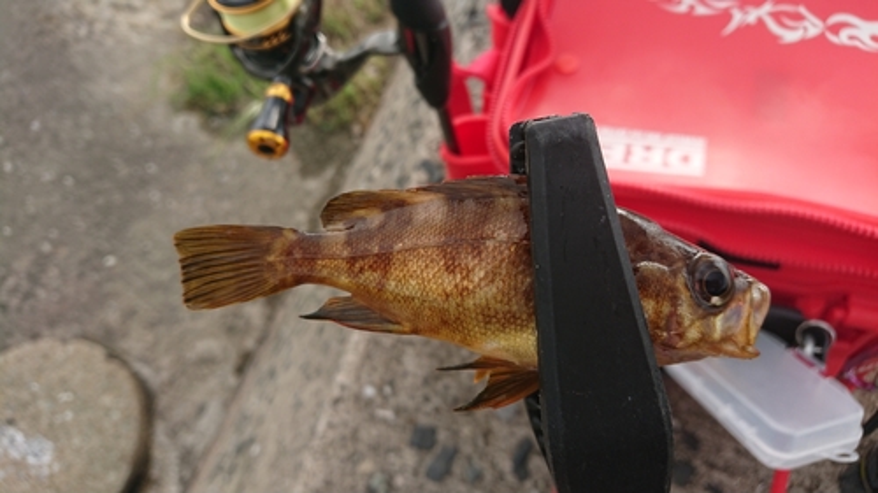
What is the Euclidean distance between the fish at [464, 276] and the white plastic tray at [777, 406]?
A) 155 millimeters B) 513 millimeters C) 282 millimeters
A
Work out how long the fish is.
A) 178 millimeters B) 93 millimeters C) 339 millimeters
A
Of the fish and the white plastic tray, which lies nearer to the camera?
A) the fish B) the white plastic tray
A
